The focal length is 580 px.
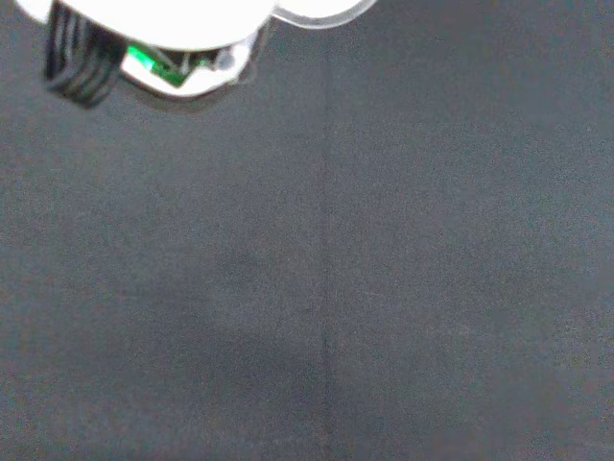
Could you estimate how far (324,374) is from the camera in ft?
0.87

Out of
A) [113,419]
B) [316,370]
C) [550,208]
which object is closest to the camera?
[113,419]

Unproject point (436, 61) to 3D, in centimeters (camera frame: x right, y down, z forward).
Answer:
(8.7, -11.6, 40.1)

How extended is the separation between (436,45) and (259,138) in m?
0.16

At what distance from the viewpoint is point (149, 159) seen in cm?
30.1

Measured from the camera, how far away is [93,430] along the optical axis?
23.0 centimetres

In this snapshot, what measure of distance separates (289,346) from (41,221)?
4.98 inches

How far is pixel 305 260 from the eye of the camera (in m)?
0.29

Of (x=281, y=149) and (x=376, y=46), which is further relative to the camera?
(x=376, y=46)

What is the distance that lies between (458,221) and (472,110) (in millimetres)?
92

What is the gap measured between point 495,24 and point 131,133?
28.6cm

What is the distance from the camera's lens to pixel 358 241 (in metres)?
0.31

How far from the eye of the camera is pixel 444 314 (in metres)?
0.30

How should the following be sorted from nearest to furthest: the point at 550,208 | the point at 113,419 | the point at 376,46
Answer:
1. the point at 113,419
2. the point at 550,208
3. the point at 376,46

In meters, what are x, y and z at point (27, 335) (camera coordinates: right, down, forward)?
(-0.115, 0.043, 0.242)

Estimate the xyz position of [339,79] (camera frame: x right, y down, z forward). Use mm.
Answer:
(18, -96, 369)

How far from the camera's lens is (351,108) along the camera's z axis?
358 millimetres

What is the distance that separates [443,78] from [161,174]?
0.669 ft

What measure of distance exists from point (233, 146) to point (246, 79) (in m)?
0.05

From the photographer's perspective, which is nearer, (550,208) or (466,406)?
(466,406)

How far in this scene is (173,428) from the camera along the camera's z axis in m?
0.24

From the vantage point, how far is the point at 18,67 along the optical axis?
311 millimetres

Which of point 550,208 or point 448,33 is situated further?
point 448,33
